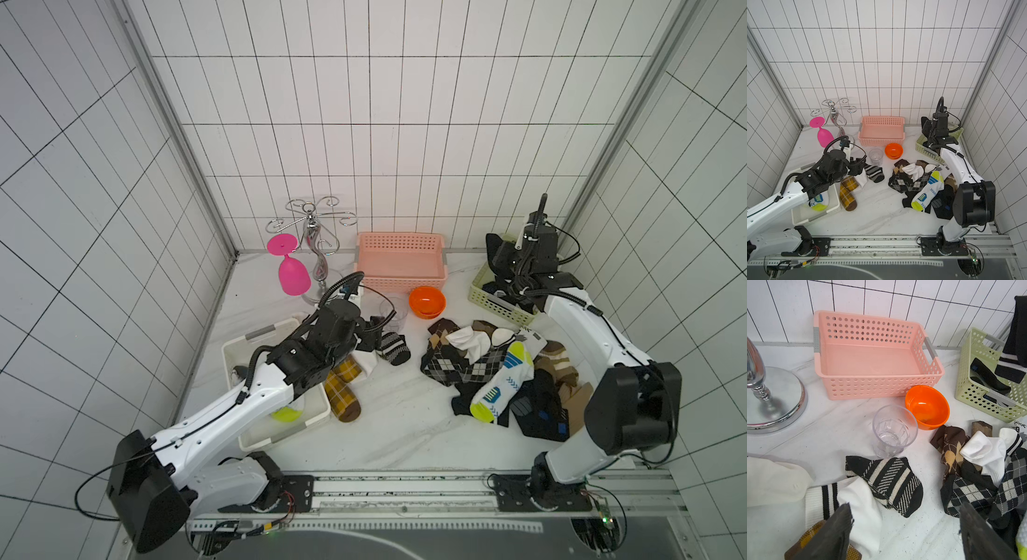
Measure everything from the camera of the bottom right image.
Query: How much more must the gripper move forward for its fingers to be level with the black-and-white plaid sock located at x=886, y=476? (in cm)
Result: The black-and-white plaid sock located at x=886, y=476: 15.4 cm.
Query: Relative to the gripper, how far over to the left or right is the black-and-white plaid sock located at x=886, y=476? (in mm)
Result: Probably 25 mm left.
